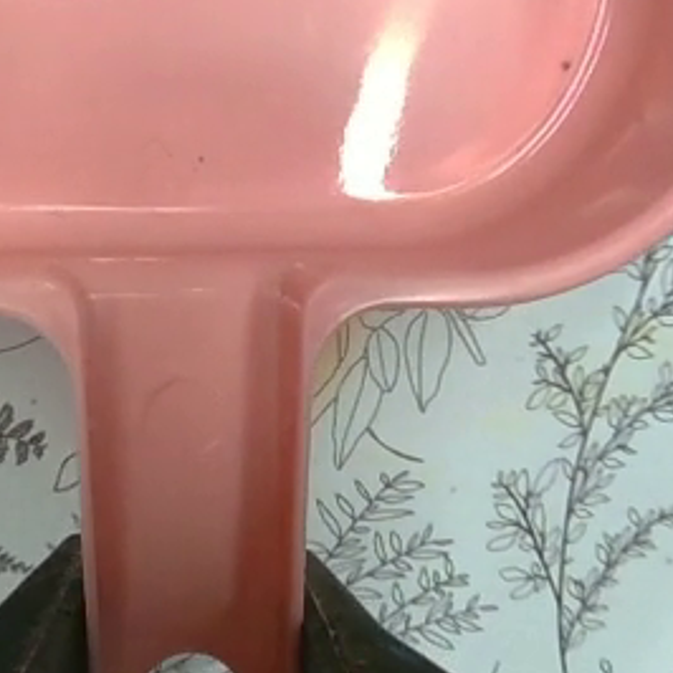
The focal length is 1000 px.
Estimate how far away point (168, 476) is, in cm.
11.2
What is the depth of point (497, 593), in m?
0.19
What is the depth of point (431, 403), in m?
0.17
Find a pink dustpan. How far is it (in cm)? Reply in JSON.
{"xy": [168, 97], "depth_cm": 13.3}
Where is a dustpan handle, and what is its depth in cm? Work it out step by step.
Position in the image: (191, 368)
Endpoints: (89, 614), (299, 614)
Size in pixels = 299 - 89 = 210 px
Actual size ≈ 2.4 cm
Distance from the camera = focal length * actual size / size in pixels = 1000 * 2.4 / 210 = 11.4 cm
